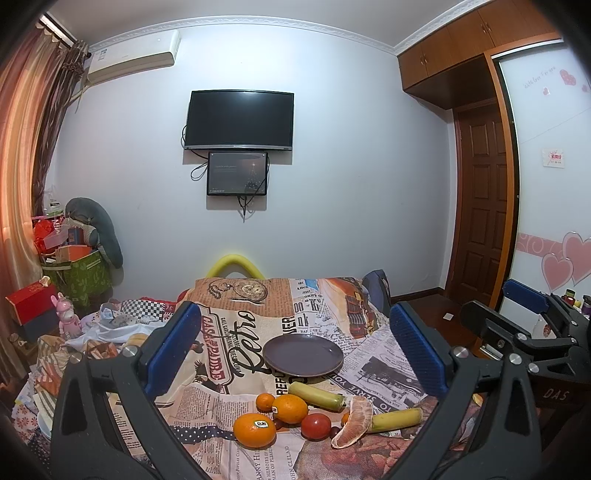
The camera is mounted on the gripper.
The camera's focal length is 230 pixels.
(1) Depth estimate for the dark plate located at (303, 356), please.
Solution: The dark plate located at (303, 356) appears at a camera distance of 0.50 m.
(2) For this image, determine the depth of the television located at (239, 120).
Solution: The distance between the lens and the television located at (239, 120) is 1.31 m.
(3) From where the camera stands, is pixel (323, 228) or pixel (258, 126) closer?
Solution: Of pixel (258, 126) and pixel (323, 228), the one nearer the lens is pixel (258, 126).
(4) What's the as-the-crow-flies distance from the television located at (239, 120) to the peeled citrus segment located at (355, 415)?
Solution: The distance separating the television located at (239, 120) and the peeled citrus segment located at (355, 415) is roughly 1.55 m.
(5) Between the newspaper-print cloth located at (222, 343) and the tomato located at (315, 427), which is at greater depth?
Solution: Comparing how far the newspaper-print cloth located at (222, 343) and the tomato located at (315, 427) are from the camera, the farther is the newspaper-print cloth.
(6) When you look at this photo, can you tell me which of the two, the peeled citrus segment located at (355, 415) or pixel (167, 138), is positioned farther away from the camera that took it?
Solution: Of the two, the peeled citrus segment located at (355, 415) and pixel (167, 138), the farther is pixel (167, 138).
